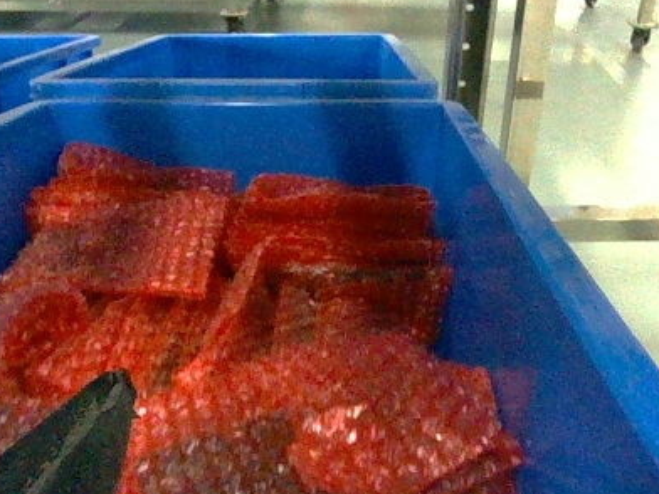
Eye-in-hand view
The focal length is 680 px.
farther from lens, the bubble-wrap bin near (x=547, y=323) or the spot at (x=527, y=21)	the spot at (x=527, y=21)
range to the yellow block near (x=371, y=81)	not in frame
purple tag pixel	not in this picture
